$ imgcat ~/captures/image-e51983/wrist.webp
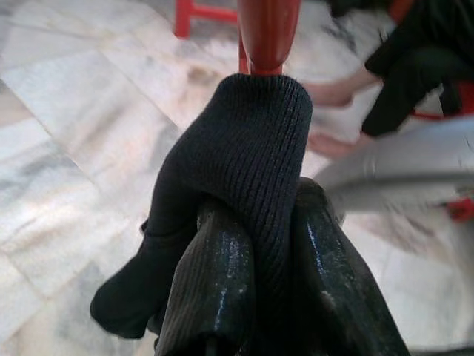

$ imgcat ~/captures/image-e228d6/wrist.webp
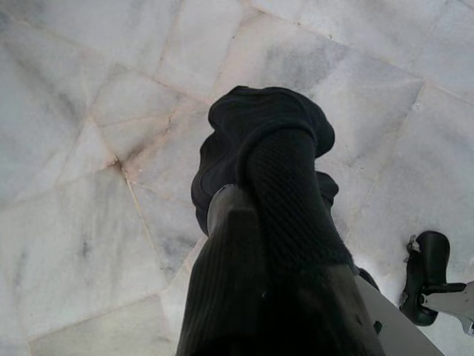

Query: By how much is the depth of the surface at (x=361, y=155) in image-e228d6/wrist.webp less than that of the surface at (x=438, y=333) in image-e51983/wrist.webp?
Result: 29.1 cm
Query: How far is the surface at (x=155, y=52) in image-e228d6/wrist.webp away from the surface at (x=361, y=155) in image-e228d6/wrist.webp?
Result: 52.5 cm
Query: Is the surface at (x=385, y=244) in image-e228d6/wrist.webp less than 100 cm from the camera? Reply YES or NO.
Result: YES
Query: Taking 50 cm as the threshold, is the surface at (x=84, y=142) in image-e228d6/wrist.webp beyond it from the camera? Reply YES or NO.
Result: YES
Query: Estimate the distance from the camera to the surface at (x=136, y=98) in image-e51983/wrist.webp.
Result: 102.8 cm
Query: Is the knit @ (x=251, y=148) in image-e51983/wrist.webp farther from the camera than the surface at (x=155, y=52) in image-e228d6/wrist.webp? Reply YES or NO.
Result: NO
